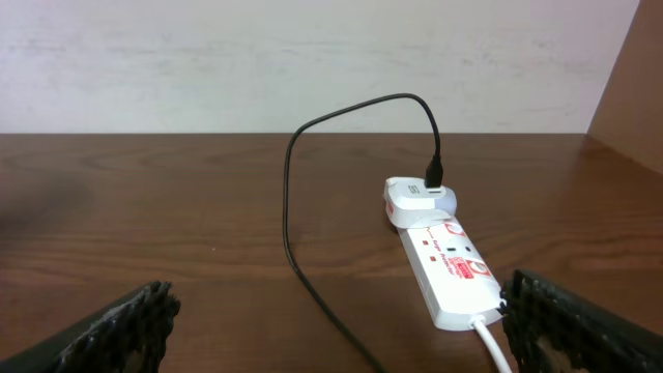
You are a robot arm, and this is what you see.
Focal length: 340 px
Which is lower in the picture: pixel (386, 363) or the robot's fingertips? Pixel (386, 363)
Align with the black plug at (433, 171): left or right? Right
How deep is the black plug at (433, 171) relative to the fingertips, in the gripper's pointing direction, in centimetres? 24.9 cm
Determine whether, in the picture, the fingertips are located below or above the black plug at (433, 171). Below
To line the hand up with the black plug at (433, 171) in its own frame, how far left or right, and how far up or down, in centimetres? 10.6 cm to the right and 6.0 cm down
